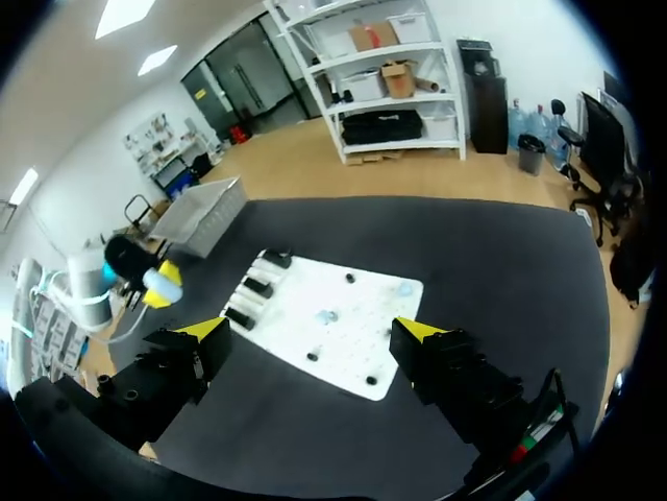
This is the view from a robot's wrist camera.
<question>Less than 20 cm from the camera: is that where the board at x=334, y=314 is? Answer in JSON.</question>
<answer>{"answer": false}</answer>
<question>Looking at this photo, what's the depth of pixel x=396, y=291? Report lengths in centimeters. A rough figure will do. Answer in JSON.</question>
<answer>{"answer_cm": 27}</answer>
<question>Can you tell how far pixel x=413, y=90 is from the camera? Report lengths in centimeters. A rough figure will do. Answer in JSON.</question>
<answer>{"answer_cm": 123}</answer>
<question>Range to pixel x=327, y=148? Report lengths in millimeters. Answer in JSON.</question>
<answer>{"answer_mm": 2365}</answer>
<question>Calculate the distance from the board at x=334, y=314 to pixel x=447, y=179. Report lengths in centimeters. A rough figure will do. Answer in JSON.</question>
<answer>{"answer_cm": 157}</answer>
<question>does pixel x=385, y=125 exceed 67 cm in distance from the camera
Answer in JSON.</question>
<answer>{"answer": true}</answer>
